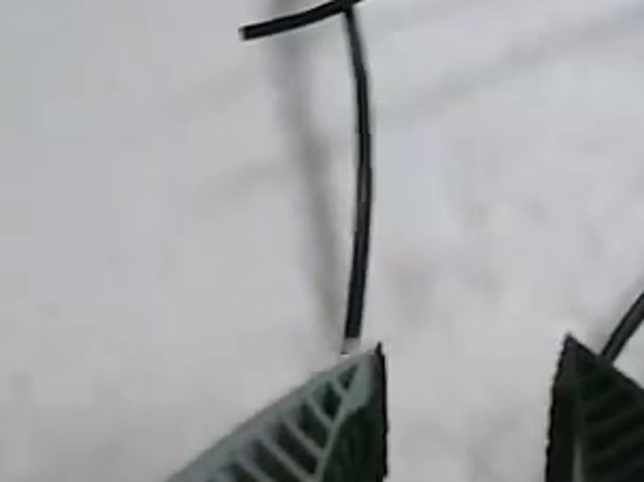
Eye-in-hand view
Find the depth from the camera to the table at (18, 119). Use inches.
Roughly 10.0 in.
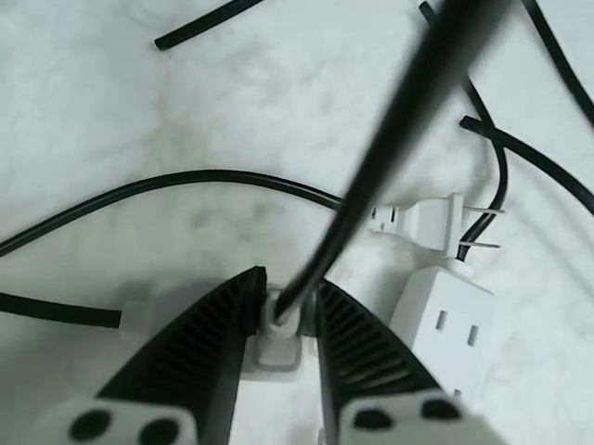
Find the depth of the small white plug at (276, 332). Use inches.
Roughly 4.7 in.
